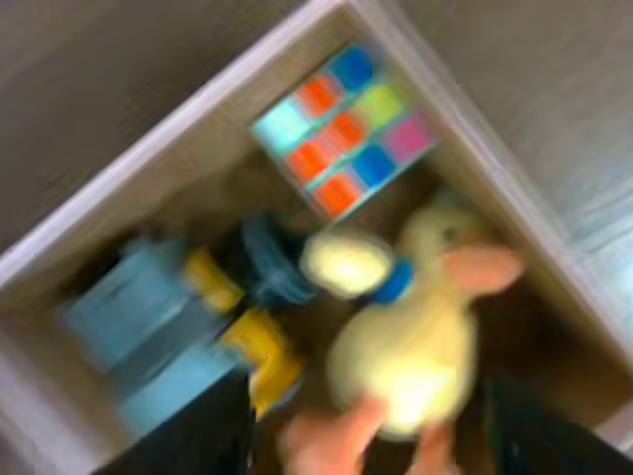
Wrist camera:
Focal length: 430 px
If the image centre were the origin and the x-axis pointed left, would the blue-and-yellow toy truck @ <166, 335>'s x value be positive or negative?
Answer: Positive.
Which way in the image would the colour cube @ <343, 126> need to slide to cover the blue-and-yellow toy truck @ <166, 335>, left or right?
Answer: Left.
